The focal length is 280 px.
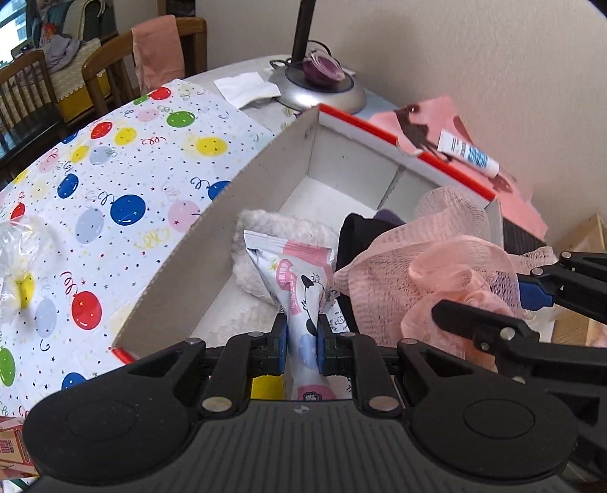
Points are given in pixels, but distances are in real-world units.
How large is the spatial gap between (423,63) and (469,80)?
0.309ft

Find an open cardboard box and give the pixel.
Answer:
(212, 242)

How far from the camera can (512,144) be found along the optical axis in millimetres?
393

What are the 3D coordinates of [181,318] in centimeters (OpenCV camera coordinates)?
(-9.0, 5.0, 19.6)

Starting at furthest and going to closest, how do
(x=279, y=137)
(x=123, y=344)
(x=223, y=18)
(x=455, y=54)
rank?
1. (x=223, y=18)
2. (x=455, y=54)
3. (x=279, y=137)
4. (x=123, y=344)

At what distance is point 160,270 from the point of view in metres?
0.149

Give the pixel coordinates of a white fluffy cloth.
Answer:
(273, 231)

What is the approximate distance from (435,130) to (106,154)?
520 mm

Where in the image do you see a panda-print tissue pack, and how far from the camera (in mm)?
(292, 273), 143 mm

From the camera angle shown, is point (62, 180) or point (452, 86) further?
point (452, 86)

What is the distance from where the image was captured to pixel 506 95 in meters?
0.344

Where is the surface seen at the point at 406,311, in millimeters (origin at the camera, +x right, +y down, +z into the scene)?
(57, 33, 144)

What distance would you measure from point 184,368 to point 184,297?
125 mm

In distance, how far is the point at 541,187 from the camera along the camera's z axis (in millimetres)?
394

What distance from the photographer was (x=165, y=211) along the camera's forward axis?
290 millimetres

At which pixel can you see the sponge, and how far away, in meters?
(417, 273), 0.140 meters

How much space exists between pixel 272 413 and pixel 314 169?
0.997 ft

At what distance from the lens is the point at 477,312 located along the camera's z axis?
0.359ft

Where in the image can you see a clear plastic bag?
(18, 266)

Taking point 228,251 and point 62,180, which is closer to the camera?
point 228,251

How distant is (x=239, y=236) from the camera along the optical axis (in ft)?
0.738

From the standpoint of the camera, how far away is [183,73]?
745 mm

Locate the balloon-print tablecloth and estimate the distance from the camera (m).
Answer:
[114,182], 0.301 m
